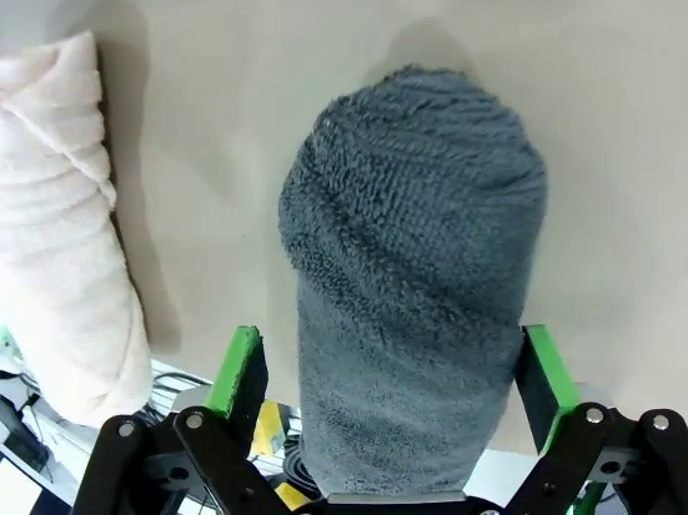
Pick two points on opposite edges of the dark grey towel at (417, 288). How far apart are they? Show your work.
Real size ≈ 6.7 cm
Edges: (297, 288), (526, 288)
Size in pixels = 526 - 297 = 229 px
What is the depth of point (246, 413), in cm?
10.9
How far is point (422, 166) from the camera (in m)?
0.115
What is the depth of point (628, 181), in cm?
16.0
